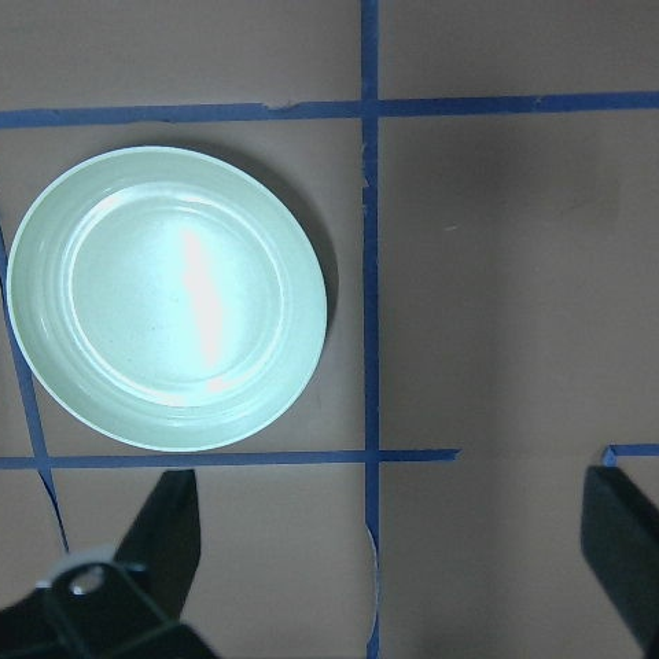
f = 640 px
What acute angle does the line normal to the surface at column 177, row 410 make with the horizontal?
73 deg
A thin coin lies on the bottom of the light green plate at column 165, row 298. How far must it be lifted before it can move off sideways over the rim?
1.7 cm
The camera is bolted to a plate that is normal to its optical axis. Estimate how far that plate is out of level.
20 deg
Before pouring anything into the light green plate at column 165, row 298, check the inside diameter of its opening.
18.7 cm
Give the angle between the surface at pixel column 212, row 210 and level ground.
13 deg
